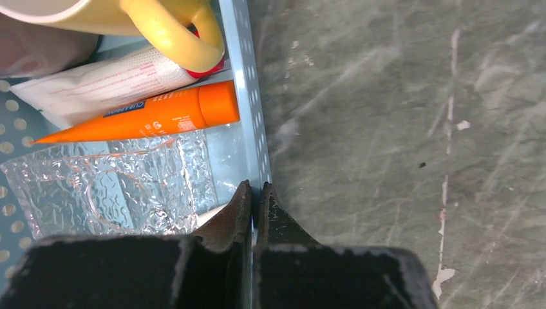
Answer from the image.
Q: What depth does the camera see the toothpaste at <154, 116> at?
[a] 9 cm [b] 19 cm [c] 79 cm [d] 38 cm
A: b
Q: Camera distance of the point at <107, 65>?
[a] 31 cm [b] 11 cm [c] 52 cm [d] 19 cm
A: d
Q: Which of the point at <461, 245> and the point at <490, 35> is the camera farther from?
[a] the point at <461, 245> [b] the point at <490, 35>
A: a
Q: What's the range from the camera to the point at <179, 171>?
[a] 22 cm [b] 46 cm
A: a
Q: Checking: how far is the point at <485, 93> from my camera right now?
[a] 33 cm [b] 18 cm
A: b
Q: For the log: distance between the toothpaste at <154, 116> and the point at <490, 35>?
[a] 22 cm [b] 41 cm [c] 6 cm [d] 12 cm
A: a
